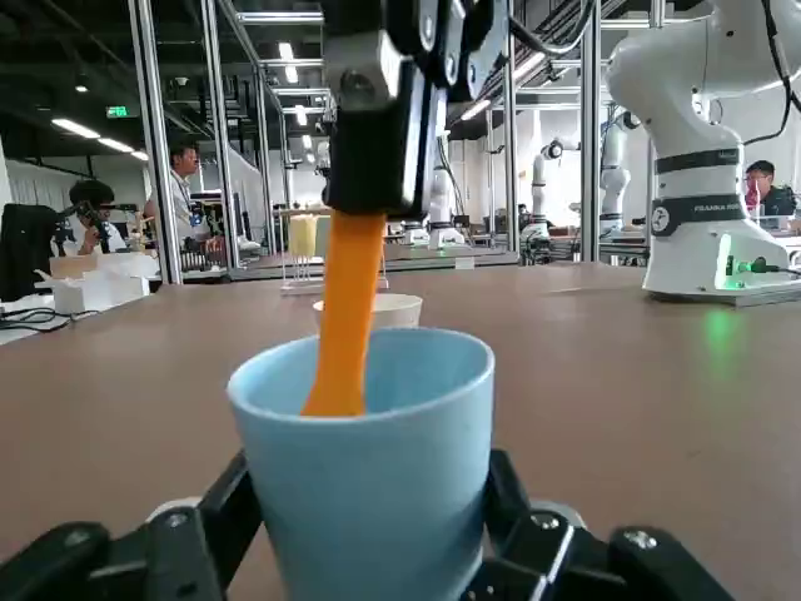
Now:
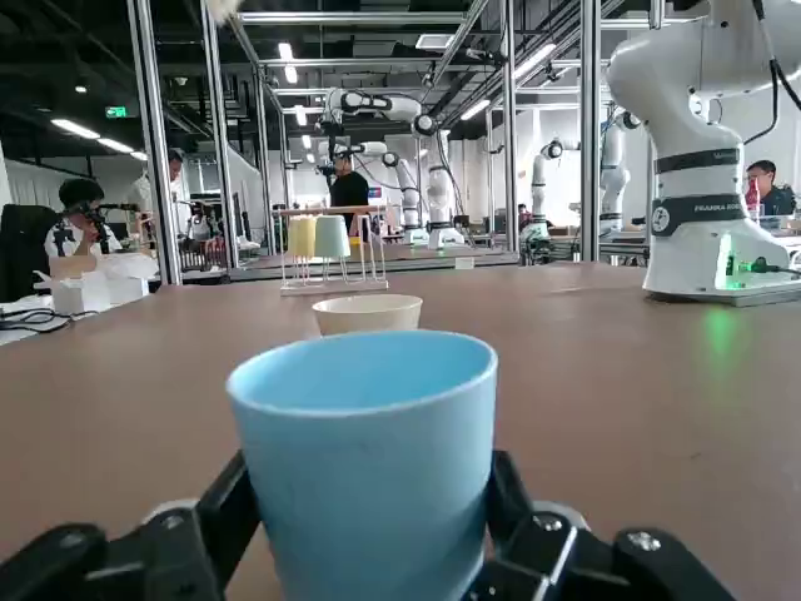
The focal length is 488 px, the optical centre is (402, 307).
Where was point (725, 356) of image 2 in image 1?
[724, 355]
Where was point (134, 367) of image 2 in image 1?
[135, 366]
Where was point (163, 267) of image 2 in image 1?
[163, 266]
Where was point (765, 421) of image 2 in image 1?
[763, 420]
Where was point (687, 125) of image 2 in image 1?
[688, 126]
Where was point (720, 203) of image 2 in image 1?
[720, 203]
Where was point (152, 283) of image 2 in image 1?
[152, 283]
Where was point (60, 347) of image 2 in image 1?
[61, 346]
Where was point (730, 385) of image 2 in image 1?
[729, 384]
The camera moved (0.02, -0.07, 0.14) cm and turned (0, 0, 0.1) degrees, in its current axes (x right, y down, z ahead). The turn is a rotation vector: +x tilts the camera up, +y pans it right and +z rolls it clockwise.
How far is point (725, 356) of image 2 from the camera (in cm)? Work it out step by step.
Same point in image 1: (724, 355)
Lens distortion: small
Without the rotation = (724, 355) rotated by (0, 0, -0.1) degrees = (724, 354)
Shift in y = 354 − 356 = -2 px, too small to triangulate
Estimated depth ≈ 42.5 cm
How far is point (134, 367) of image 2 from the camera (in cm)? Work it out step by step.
Same point in image 1: (135, 366)
Lens distortion: small
Without the rotation = (135, 366) rotated by (0, 0, -0.1) degrees = (135, 366)
Shift in x = 135 − 134 = 1 px, too small to triangulate
Estimated depth ≈ 49.2 cm
